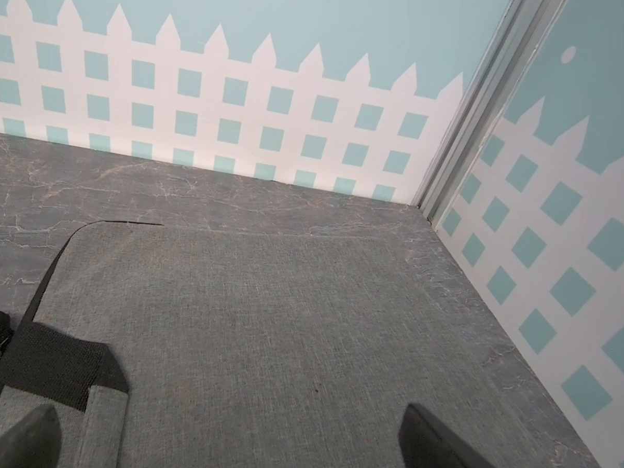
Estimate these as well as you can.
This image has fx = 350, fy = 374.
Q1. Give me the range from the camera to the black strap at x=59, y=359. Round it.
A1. ~17cm

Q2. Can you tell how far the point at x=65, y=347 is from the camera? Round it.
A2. ~17cm

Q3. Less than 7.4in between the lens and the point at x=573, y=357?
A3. no

